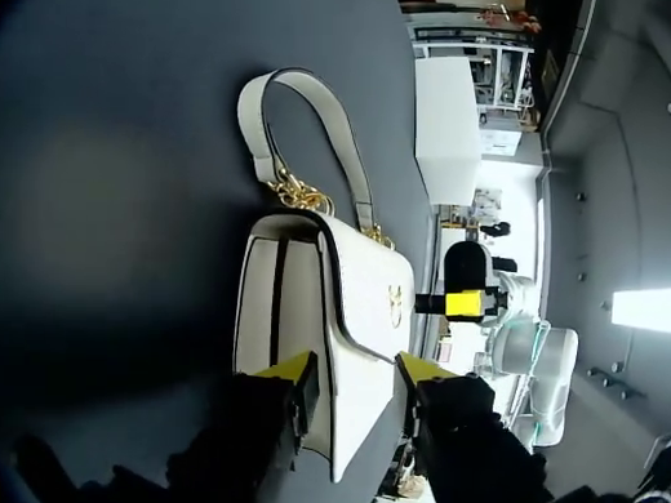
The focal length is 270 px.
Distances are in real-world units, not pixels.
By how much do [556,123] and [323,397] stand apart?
5628 millimetres

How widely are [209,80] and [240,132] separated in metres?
0.034

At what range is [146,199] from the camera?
0.084m

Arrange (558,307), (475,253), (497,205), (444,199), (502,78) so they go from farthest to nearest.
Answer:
(497,205) → (558,307) → (502,78) → (444,199) → (475,253)

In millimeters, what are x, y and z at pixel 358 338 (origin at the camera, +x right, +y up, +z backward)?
(10, -41, -125)

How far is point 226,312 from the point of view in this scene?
0.418 ft

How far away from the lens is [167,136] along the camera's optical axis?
0.288ft

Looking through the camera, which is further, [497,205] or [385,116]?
[497,205]

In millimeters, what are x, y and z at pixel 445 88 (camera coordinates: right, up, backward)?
(267, 412, -554)

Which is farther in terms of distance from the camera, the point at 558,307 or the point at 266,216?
the point at 558,307

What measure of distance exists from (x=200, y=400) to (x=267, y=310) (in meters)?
0.059

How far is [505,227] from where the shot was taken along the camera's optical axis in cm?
413.8

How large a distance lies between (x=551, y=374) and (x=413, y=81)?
28.35 inches

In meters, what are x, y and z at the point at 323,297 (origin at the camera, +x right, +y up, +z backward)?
(-0.005, -0.020, -0.116)

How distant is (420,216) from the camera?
0.680 metres

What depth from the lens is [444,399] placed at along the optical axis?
7.2cm

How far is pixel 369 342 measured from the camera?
140 millimetres

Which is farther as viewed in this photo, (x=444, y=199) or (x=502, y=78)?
(x=502, y=78)

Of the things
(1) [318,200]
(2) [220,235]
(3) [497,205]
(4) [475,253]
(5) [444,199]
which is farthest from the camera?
(3) [497,205]

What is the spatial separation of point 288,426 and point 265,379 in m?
0.021

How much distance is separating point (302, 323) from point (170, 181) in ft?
0.281

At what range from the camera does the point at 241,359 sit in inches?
5.05

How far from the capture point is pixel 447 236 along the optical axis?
5.236ft
